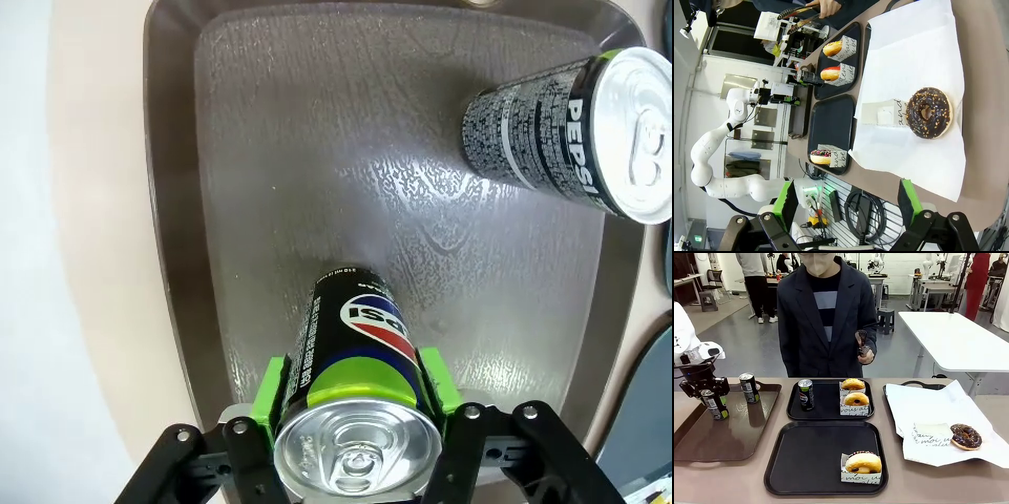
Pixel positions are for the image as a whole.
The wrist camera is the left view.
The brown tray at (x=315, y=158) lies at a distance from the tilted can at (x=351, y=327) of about 9.6 centimeters.
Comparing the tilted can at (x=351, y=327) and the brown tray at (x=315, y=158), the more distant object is the brown tray.
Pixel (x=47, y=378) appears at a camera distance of 23.4 centimeters.
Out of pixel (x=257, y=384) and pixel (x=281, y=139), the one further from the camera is pixel (x=257, y=384).
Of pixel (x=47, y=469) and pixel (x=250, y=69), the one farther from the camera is pixel (x=47, y=469).
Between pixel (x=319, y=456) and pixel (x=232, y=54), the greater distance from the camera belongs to pixel (x=232, y=54).
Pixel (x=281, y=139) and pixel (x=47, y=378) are 26.5 centimeters apart.
